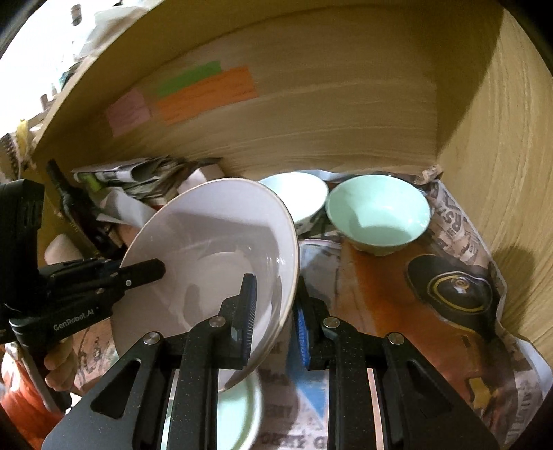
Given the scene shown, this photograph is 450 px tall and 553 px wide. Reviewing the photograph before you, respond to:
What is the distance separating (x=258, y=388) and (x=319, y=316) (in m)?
0.124

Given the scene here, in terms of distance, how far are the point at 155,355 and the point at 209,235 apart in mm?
135

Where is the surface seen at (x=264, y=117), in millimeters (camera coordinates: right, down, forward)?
(-20, -189, 341)

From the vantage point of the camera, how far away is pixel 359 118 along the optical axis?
1.011ft

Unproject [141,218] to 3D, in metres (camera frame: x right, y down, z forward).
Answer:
(-0.260, -0.013, 0.353)

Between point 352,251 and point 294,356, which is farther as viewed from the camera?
point 352,251

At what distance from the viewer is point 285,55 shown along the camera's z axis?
0.849 feet

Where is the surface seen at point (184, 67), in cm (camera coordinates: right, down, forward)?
(-16.5, -28.8, 28.5)

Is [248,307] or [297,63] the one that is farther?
[297,63]

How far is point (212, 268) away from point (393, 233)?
249mm

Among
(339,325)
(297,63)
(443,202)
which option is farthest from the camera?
(443,202)

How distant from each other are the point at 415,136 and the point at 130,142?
0.613 metres

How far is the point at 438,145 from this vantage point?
0.283 metres

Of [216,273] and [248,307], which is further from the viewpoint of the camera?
[216,273]

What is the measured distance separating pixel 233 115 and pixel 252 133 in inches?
1.95

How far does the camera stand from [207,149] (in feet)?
1.323

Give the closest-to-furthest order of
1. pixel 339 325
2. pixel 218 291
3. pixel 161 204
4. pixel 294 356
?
pixel 339 325
pixel 218 291
pixel 294 356
pixel 161 204

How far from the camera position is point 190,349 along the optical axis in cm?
6.0

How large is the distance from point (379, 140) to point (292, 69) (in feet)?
0.621

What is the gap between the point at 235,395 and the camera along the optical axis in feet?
0.473

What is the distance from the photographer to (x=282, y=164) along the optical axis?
0.399 meters

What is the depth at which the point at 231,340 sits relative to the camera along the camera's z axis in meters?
0.070

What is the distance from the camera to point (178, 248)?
0.183m
